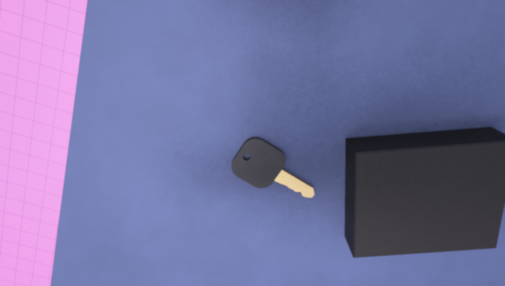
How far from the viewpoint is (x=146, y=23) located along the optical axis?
17.5 centimetres

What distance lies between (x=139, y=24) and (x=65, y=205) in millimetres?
117

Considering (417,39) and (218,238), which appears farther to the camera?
(218,238)

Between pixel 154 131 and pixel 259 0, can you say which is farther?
pixel 154 131

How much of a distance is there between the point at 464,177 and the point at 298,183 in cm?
8.5

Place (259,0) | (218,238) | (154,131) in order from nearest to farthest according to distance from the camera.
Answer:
(259,0), (154,131), (218,238)

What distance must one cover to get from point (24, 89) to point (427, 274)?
263 millimetres

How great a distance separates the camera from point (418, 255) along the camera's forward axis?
0.224 metres

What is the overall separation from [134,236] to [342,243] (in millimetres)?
130

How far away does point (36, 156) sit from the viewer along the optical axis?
200mm

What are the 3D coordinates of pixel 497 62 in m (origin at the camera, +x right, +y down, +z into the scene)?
(0.125, -0.041, 0.182)

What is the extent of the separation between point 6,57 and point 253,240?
0.554 feet

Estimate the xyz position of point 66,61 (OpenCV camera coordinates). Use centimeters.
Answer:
(-9.6, -4.2, 18.2)

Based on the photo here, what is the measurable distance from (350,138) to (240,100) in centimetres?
6.3

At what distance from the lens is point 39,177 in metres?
0.205

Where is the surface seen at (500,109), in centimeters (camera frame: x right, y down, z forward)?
(13.3, -1.8, 19.0)

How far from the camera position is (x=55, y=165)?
7.97 inches

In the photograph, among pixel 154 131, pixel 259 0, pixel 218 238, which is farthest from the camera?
pixel 218 238

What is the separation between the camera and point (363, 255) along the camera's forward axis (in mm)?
197

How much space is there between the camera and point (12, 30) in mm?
176

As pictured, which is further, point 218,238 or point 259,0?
point 218,238

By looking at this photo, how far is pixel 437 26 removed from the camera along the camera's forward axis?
175 millimetres

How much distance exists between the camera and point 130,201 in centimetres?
21.0
